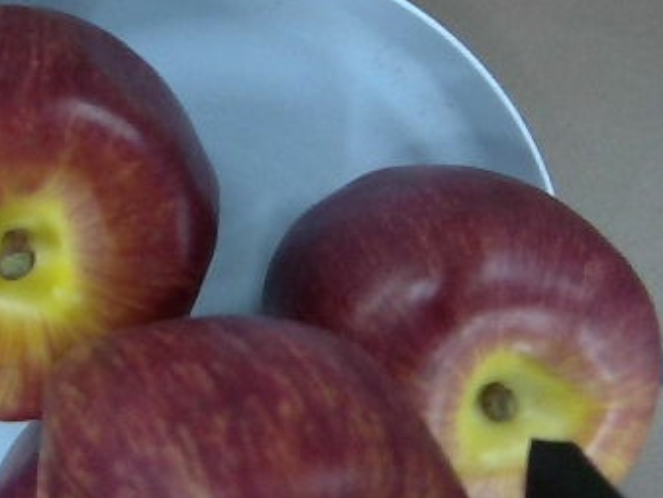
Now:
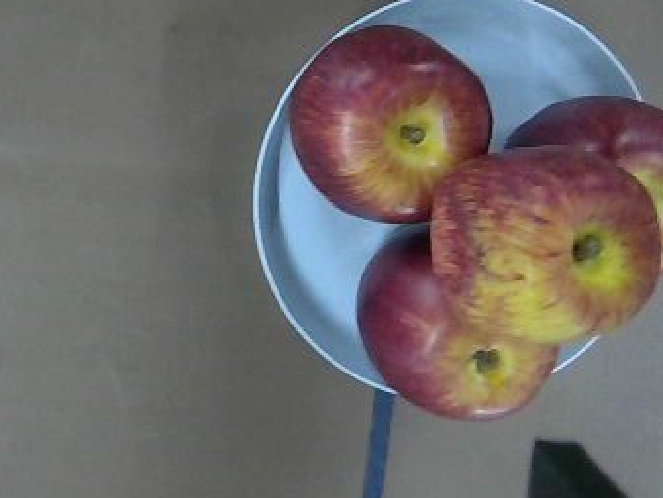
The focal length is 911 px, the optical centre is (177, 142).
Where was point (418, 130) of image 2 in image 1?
[25, 248]
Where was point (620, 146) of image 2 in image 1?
[473, 293]
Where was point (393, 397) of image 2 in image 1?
out of view
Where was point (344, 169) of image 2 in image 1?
out of view
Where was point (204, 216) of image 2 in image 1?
out of view
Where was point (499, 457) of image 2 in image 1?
out of view
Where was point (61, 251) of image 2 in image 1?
out of view
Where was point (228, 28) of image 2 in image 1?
out of view
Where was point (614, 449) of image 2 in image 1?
out of view
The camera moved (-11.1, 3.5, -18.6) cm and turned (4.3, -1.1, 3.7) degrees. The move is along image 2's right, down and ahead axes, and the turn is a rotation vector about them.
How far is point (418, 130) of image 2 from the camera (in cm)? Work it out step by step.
Match in image 1: (25, 248)
Lens distortion: small
Without the rotation = (25, 248) rotated by (-4.3, 1.1, -3.7) degrees = (51, 327)
Disparity in x = 51 − 418 = -367 px
Pixels from centre = 51 − 177 = -126 px
Depth = (focal length × move right − pixels from centre × move ahead) / disparity = (911 × (-11.1) − (-126) × (-18.6)) / (-367) = (-10112.1 − 2343.6) / (-367) = -12455.7 / (-367) = 33.9 cm
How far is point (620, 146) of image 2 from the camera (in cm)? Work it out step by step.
Match in image 1: (473, 293)
Lens distortion: small
Without the rotation = (473, 293) rotated by (-4.3, 1.1, -3.7) degrees = (509, 345)
Disparity in y = 345 − 146 = 199 px
Pixels from centre = 345 − 142 = 203 px
Depth = (focal length × move down − pixels from centre × move ahead) / disparity = (911 × 3.5 − 203 × (-18.6)) / 199 = (3188.5 − (-3775.8)) / 199 = 6964.3 / 199 = 35.0 cm
